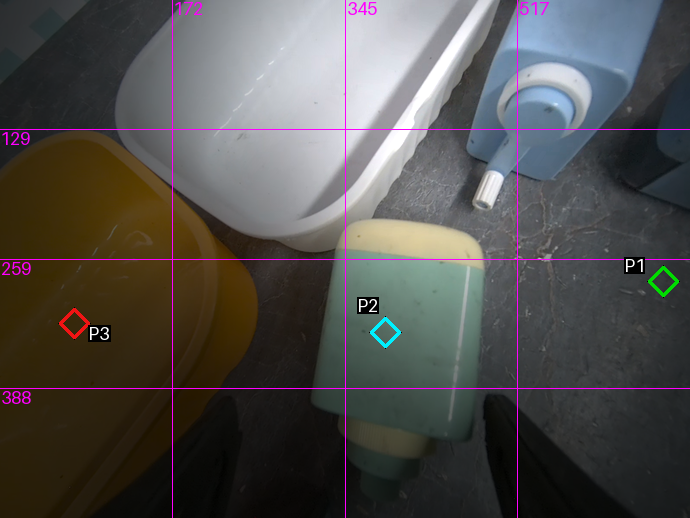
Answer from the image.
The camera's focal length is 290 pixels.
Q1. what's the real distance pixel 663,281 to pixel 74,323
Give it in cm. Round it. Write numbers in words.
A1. Thirty-six centimetres

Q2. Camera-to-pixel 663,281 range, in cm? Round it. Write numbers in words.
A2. Fifteen centimetres

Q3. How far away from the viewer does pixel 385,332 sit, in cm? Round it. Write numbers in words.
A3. Nine centimetres

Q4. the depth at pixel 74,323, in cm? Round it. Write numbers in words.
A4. Twenty centimetres

